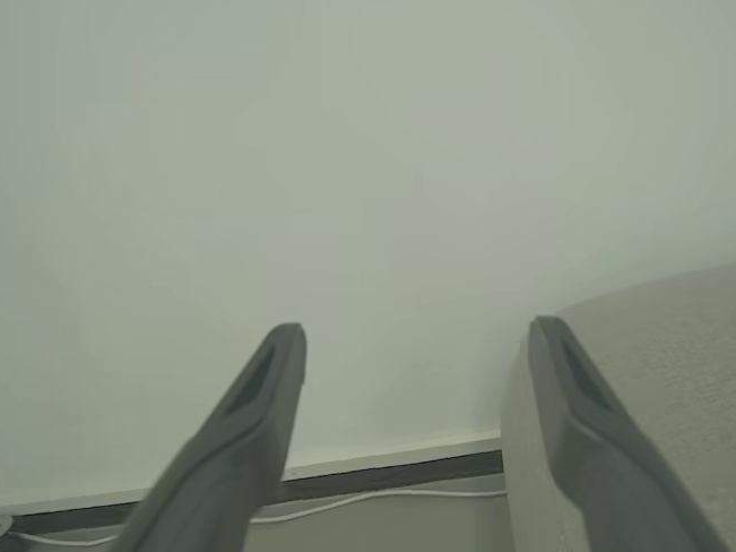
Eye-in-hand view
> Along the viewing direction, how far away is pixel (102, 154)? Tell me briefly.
I'd estimate 22.9 inches.
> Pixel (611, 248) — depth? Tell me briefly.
22.9 inches or so.
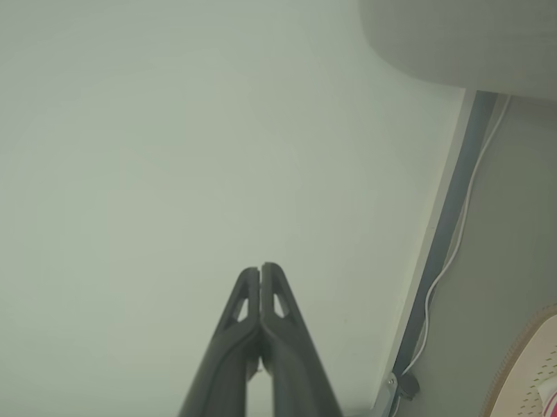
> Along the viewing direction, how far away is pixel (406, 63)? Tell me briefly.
I'd estimate 14.9 inches.
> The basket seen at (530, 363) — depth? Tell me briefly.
17.0 inches or so.
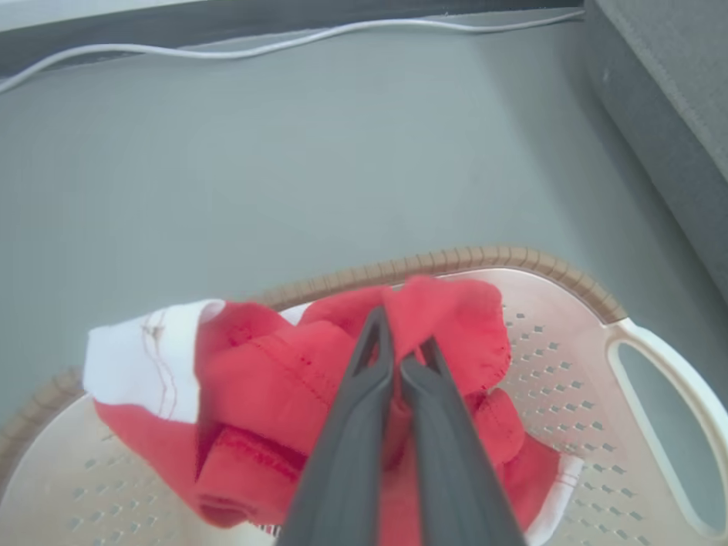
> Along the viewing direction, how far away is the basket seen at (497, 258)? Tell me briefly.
I'd estimate 7.3 inches.
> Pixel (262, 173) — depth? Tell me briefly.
15.2 inches or so.
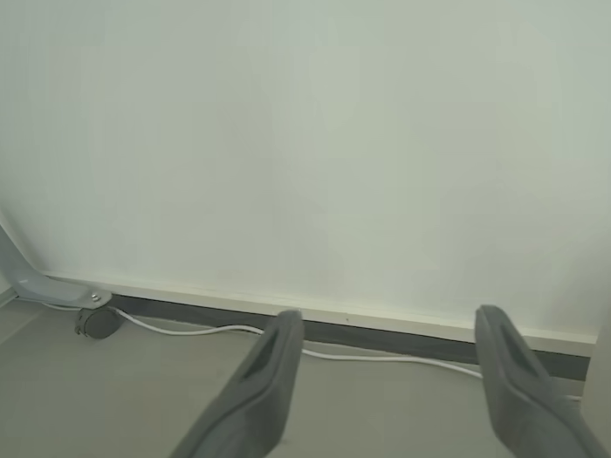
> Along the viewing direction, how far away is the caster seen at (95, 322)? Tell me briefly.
I'd estimate 31.6 inches.
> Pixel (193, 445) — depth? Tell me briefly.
2.8 inches or so.
